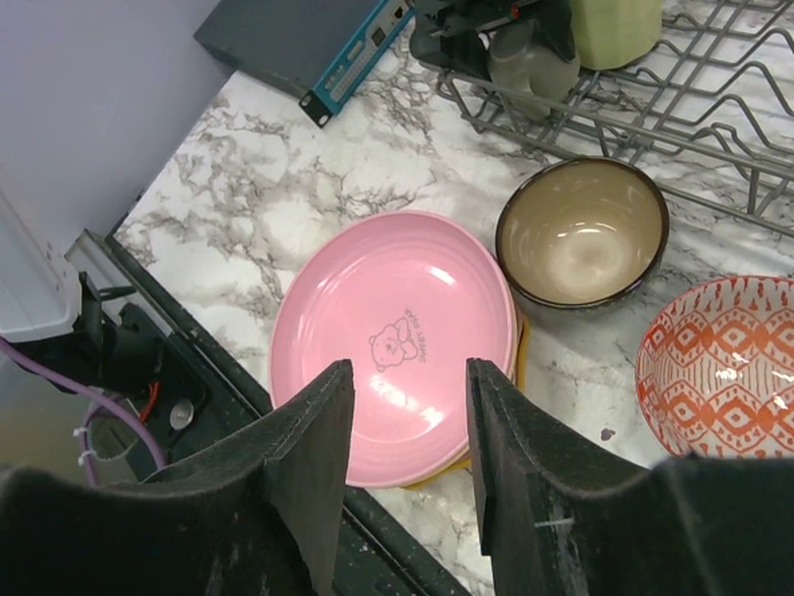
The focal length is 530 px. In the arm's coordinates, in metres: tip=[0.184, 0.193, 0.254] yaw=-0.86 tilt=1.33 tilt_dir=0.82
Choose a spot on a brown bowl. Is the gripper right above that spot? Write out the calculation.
Brown bowl: at (584, 228)
Where the gripper would land: (575, 469)
Offset right in the picture ≈ 0.031 m
Offset up in the picture ≈ 0.170 m
Picture right, in the arm's axes = (cos(yaw), sin(yaw)) = (cos(-0.86), sin(-0.86)) = (0.652, -0.758)
Picture up, in the arm's axes = (-sin(yaw), cos(yaw)) = (0.758, 0.652)
Move = offset right × picture right + offset up × picture up = 0.031 × (0.652, -0.758) + 0.170 × (0.758, 0.652) = (0.149, 0.087) m
Target = tip + move = (0.184, 0.193) + (0.149, 0.087) = (0.333, 0.280) m
Length of the move = √(0.149² + 0.087²) = 0.173 m
Lined up (within 0.02 m)? 0.173 ≥ 0.02, so no
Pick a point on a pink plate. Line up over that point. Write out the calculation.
Pink plate: at (403, 298)
Where the gripper would land: (575, 469)
Offset right in the picture ≈ -0.104 m
Offset up in the picture ≈ 0.126 m
Picture right, in the arm's axes = (cos(yaw), sin(yaw)) = (cos(-0.86), sin(-0.86)) = (0.652, -0.758)
Picture up, in the arm's axes = (-sin(yaw), cos(yaw)) = (0.758, 0.652)
Move = offset right × picture right + offset up × picture up = -0.104 × (0.652, -0.758) + 0.126 × (0.758, 0.652) = (0.028, 0.161) m
Target = tip + move = (0.184, 0.193) + (0.028, 0.161) = (0.212, 0.354) m
Length of the move = √(0.028² + 0.161²) = 0.163 m
Lined up to begin with (within 0.02 m)? 0.163 ≥ 0.02, so no
